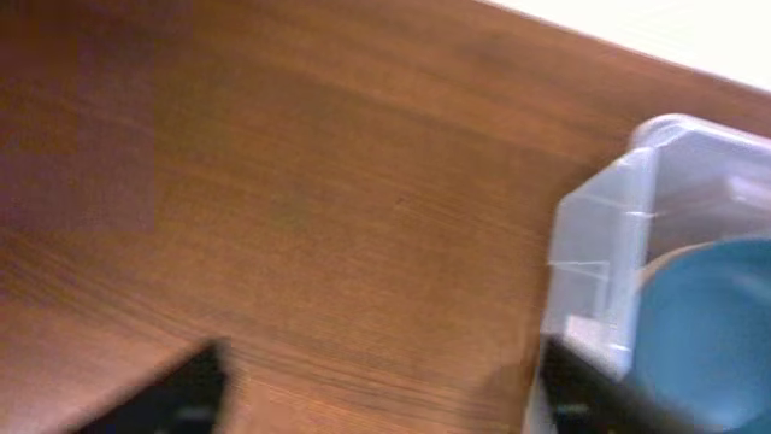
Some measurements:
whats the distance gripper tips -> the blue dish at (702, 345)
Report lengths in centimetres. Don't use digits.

Thirty-seven centimetres.

